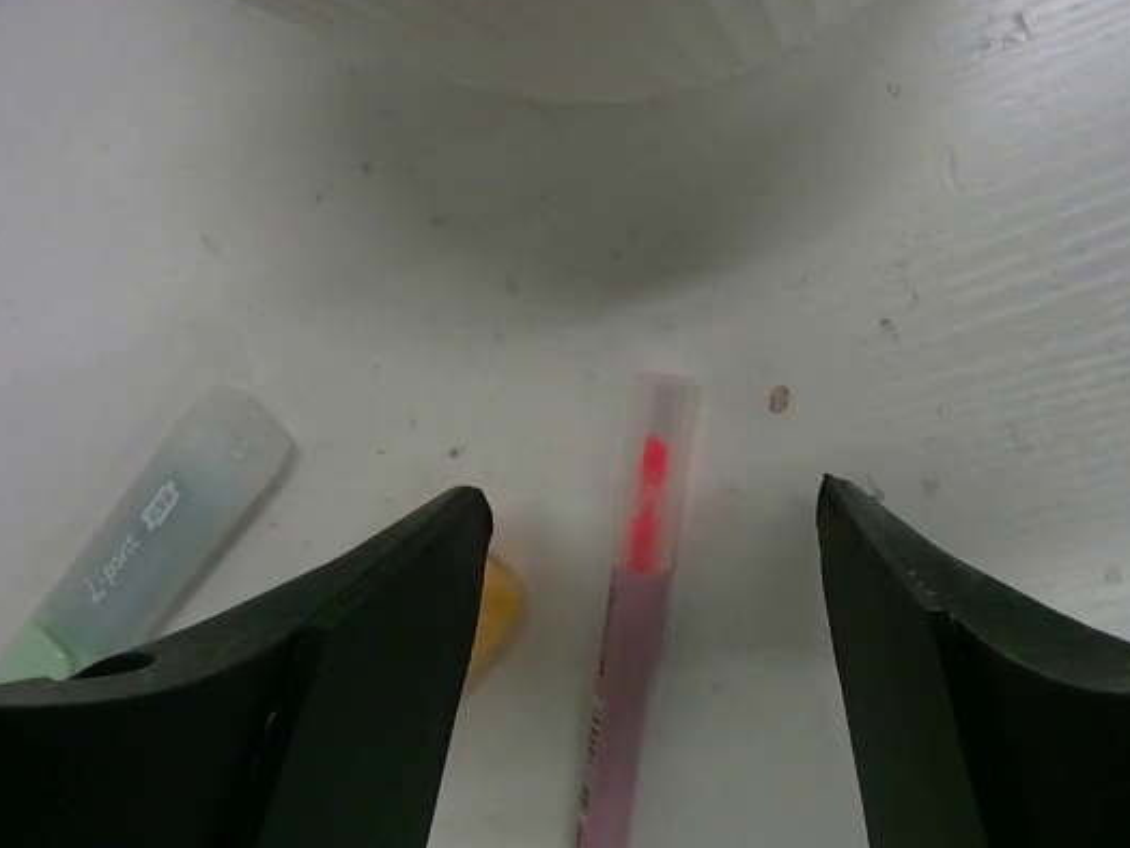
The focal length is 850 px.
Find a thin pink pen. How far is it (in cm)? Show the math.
Location: (629, 666)
Edges: (600, 634), (662, 643)
Span in pixels = √((662 − 600)² + (643 − 634)²) = 63 px
Real span ≈ 1.3 cm
Distance = focal length × real span / span in pixels = 850 × 1.3 / 63 = 17.5 cm
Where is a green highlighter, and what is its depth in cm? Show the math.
Location: (151, 536)
Edges: (102, 524), (186, 591)
Span in pixels = √((186 − 102)² + (591 − 524)²) = 107 px
Real span ≈ 2.4 cm
Distance = focal length × real span / span in pixels = 850 × 2.4 / 107 = 19.1 cm
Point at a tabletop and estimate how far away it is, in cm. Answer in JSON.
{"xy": [1109, 300], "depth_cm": 14.8}
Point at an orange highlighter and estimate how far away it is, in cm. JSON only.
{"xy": [500, 612], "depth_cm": 17.0}
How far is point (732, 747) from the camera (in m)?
0.176
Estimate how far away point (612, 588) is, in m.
0.174
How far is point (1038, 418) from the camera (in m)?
0.154
